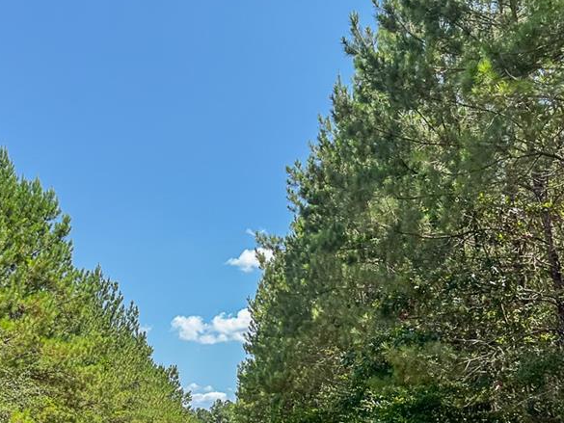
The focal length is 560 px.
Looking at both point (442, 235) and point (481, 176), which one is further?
point (442, 235)

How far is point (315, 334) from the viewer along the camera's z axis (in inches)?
670

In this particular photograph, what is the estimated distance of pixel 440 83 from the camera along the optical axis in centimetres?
917

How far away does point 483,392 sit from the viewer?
33.5 ft

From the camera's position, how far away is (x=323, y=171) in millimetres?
16741

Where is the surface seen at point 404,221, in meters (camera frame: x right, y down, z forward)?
(2.04, 0.19, 9.43)

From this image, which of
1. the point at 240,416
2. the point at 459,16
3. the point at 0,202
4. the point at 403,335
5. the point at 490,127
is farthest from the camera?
the point at 240,416

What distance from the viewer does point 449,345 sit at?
9.80 meters

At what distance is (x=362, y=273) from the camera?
10503 millimetres

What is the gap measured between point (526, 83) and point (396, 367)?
5.71m

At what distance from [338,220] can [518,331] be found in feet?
16.4

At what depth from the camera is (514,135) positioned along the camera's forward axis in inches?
292

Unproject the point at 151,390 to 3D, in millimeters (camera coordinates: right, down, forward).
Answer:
(-12189, 16827, 50104)

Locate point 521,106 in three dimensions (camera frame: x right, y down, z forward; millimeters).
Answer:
(2870, -1234, 7019)

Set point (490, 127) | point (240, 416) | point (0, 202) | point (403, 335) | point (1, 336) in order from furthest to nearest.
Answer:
point (240, 416), point (0, 202), point (1, 336), point (403, 335), point (490, 127)

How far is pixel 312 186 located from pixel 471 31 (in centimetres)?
963

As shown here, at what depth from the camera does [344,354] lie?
1577cm

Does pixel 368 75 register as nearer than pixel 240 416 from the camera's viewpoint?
Yes

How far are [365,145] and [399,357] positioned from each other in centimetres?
397

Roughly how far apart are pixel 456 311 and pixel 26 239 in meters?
17.4

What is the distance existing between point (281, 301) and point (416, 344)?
32.1 ft

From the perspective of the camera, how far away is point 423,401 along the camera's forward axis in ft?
37.9

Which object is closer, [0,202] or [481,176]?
[481,176]
